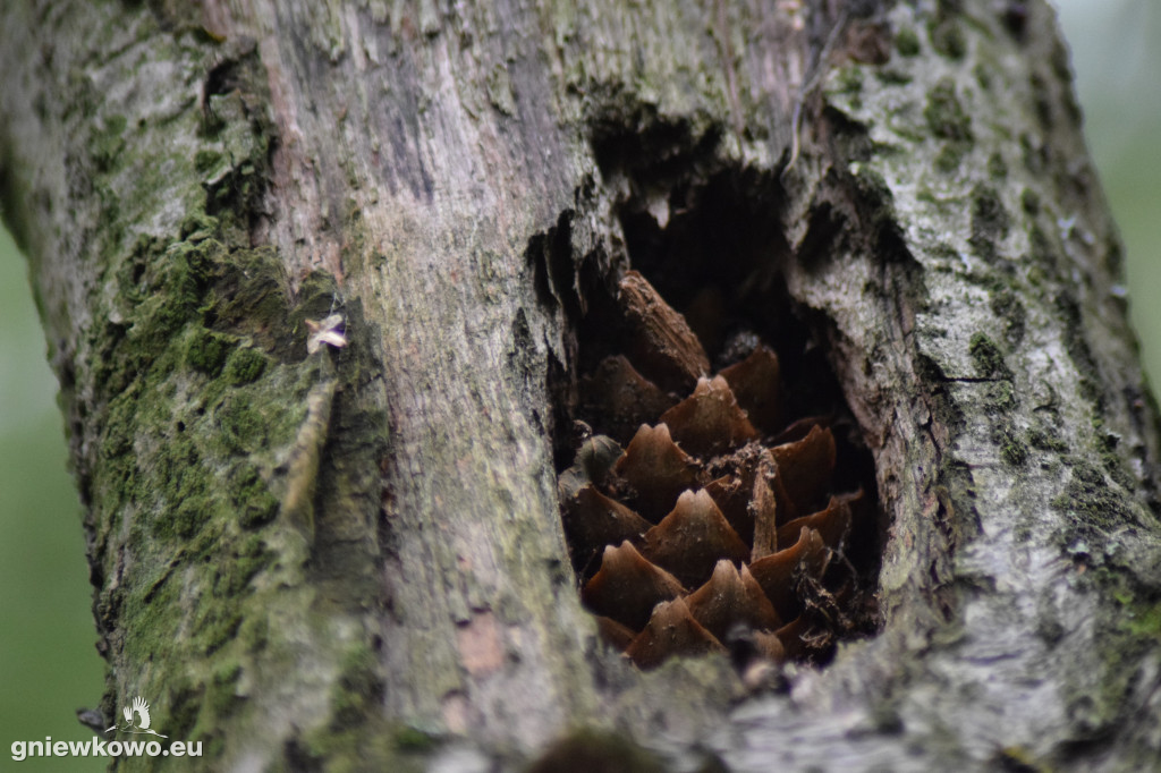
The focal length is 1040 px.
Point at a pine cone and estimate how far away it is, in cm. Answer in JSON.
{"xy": [702, 501], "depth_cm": 14.6}
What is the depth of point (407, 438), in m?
0.13
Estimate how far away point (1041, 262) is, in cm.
16.6
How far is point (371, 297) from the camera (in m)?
0.14
